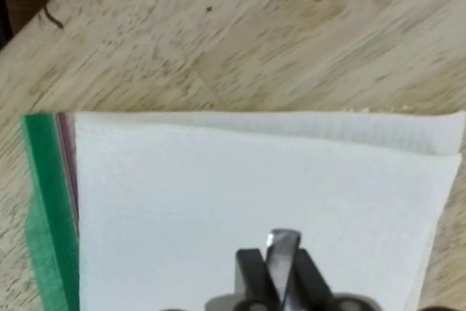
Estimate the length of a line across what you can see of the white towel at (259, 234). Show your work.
Real span: about 14.6 cm
Edge pixels: (79, 236), (433, 234)
Span in pixels = sqrt((433 - 79)^2 + (236 - 234)^2) = 354 px
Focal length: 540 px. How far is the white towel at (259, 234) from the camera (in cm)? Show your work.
Depth = focal length * real span / span in pixels = 540 * 14.6 / 354 = 22.3 cm
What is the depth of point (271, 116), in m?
0.200
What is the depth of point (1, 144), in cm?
21.7
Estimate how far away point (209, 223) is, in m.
0.223
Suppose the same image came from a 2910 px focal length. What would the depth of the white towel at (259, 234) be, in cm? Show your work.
Depth = focal length * real span / span in pixels = 2910 * 14.6 / 354 = 120.0 cm
